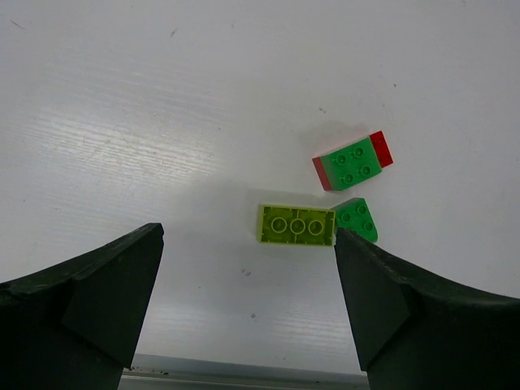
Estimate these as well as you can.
Looking at the image, are the gripper's fingertips to the left or to the right of the green brick at pixel (353, 164)? Format: JSON
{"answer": "left"}
As seen in the frame, should the green brick at pixel (353, 164) be carried up or down to reach the green lego at pixel (288, 225)? Format: JSON
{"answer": "down"}
So in this frame, is the gripper off to the left or the right of the green lego at pixel (288, 225)? Format: JSON
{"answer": "left"}
